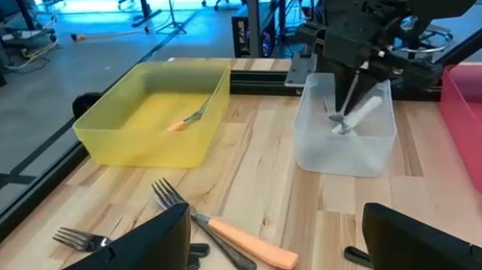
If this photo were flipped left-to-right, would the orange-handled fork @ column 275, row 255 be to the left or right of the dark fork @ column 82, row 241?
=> Left
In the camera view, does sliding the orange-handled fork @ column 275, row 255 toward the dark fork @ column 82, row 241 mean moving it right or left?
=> Left
